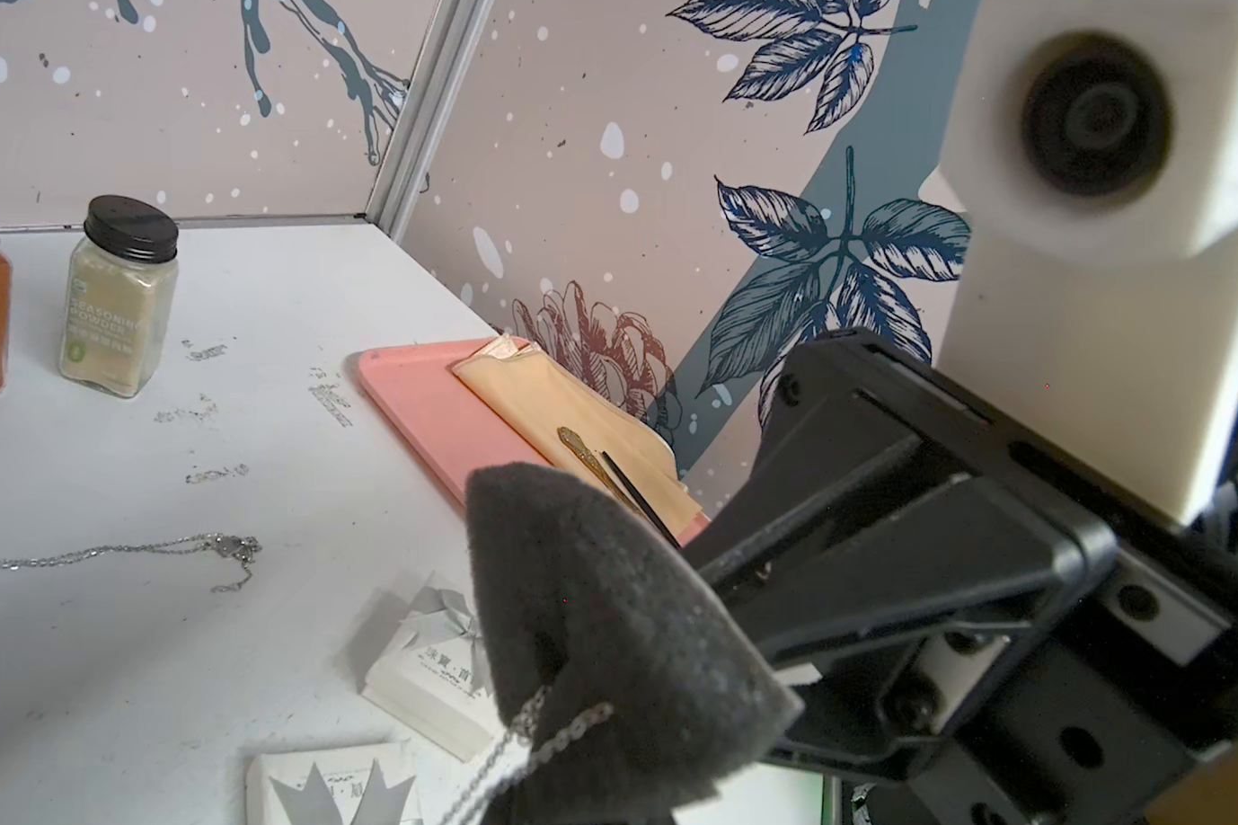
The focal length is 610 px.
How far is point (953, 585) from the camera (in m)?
0.097
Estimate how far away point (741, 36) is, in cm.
59.5
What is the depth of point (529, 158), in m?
0.722
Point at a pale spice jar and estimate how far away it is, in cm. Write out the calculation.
Pixel: (122, 278)
Endpoints: (100, 387), (137, 200)
Apparent size = sqrt((137 - 100)**2 + (387 - 200)**2) = 191 px
Actual size ~ 11.0 cm
Depth = focal length * actual size / apparent size = 610 * 11.0 / 191 = 35.1 cm
